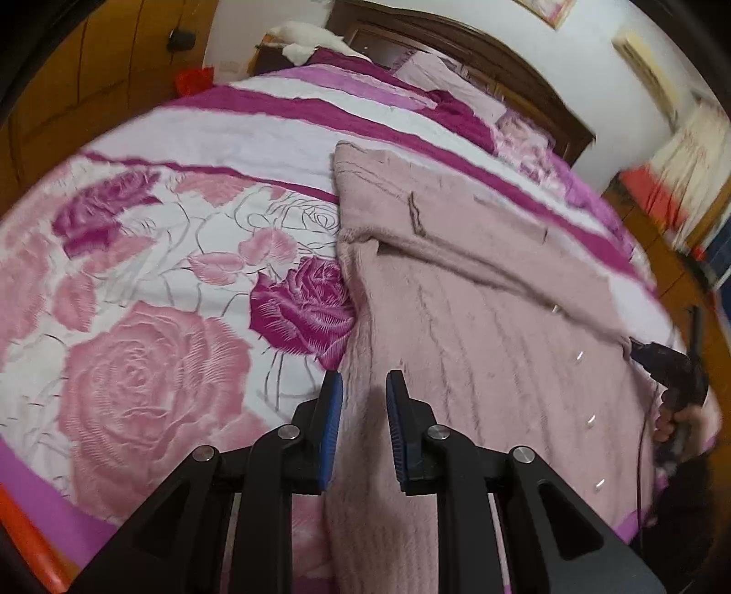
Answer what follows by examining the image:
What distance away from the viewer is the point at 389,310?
0.182 meters

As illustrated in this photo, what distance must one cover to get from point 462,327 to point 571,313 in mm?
200

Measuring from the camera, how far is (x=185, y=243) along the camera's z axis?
0.167 m

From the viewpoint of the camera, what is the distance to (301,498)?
0.357 feet

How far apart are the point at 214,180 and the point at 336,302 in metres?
0.174

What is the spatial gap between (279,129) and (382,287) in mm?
306

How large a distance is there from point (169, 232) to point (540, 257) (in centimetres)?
41.3

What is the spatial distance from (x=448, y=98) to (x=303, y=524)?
1.723 meters

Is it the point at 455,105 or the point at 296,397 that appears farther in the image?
the point at 455,105

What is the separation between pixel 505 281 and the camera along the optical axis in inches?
10.10

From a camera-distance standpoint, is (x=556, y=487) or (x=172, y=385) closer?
(x=556, y=487)

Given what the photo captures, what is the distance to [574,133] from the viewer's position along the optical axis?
146.6 centimetres

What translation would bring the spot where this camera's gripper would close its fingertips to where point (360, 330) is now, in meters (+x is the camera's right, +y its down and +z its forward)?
(-0.002, -0.022, 0.035)

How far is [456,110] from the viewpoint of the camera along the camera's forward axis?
2.900ft

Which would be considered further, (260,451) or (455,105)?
(455,105)

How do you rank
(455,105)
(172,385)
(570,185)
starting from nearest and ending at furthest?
(172,385)
(570,185)
(455,105)

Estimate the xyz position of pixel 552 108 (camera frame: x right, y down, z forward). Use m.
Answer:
(1.445, -1.529, 1.375)

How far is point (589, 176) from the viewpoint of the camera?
1773 millimetres

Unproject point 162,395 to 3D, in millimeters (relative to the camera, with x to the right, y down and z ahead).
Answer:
(-102, 44, 111)

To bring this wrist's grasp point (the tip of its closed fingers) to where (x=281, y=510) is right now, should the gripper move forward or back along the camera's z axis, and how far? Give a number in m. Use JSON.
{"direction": "back", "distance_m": 0.082}

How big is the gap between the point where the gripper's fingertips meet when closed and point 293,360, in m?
0.042

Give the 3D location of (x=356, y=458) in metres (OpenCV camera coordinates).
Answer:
(-0.004, 0.071, 0.118)

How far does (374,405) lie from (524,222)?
39.7cm

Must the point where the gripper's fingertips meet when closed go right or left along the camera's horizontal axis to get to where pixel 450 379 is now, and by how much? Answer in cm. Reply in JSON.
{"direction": "right", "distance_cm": 5.5}

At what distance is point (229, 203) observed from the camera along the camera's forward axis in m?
0.205

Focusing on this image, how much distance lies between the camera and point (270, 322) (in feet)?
0.511

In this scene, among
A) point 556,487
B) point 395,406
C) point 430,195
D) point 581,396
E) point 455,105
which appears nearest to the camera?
point 556,487
